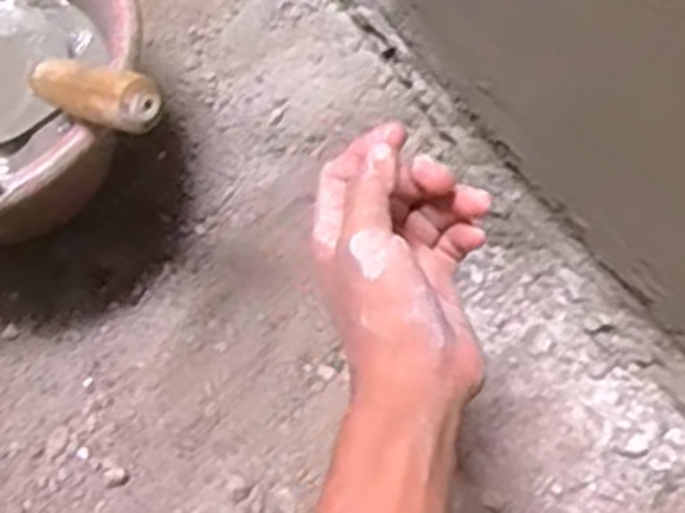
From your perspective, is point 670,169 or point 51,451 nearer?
point 670,169

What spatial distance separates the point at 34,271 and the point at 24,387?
3.49 inches

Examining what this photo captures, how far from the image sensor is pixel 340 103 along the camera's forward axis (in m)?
0.77

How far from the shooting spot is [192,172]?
73.8 centimetres

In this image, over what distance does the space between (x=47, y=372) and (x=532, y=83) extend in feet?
1.31

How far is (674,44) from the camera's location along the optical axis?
19.49 inches

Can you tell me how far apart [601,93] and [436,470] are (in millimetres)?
274

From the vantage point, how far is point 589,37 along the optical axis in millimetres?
550

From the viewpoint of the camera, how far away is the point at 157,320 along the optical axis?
0.70 metres

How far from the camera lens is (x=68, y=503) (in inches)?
26.01

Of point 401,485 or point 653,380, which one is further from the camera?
point 653,380

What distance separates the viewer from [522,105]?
655 mm

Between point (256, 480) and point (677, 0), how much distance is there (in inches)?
15.72

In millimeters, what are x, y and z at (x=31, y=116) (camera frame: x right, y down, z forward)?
(-218, -97, 642)

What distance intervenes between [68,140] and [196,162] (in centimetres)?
18.0

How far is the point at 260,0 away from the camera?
2.656 feet

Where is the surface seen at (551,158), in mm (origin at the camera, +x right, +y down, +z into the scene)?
(141, -68, 670)

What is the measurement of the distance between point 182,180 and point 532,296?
276 mm

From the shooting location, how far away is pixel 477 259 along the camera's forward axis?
2.389 feet

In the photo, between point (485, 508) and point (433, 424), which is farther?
point (485, 508)

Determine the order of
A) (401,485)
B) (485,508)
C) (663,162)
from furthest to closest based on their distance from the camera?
(485,508)
(663,162)
(401,485)

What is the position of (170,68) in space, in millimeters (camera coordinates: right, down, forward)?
(-143, -157, 775)

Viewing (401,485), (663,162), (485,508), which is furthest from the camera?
(485,508)
